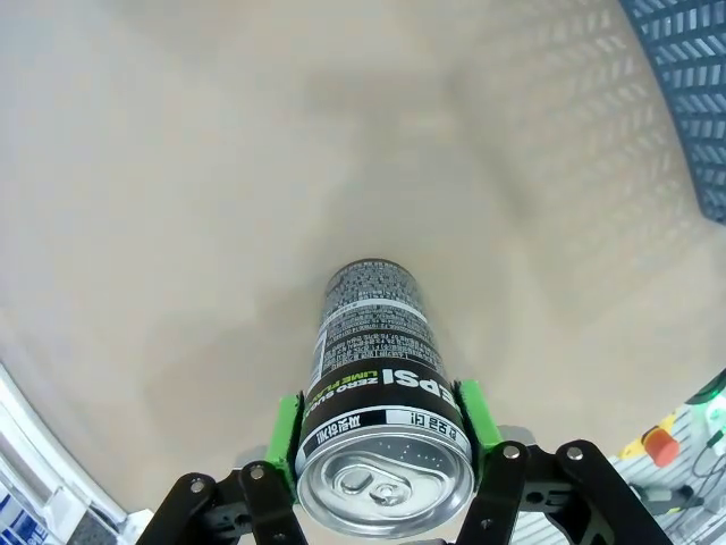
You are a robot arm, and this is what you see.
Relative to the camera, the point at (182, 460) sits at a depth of 27.1 cm.
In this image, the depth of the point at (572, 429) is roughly 27.3 cm.
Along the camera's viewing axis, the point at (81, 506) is 26.9 cm out.
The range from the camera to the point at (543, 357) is 25.3 cm.
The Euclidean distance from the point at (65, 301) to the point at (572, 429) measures 38.1 cm.
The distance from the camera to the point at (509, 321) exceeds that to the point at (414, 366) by 12.1 cm.
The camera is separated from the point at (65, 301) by 23.3 cm.
